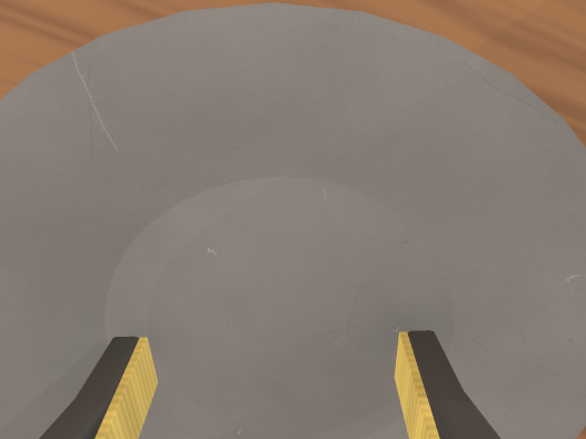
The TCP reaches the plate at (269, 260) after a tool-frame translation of 0.1 cm left, 3.2 cm up and 0.8 cm forward.
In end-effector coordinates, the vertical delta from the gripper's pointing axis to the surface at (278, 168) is 6.1 cm up.
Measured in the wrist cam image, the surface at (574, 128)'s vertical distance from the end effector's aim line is 7.0 cm up.
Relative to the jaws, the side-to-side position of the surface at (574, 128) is 8.5 cm right.
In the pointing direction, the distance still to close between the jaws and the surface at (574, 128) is 1.6 cm.
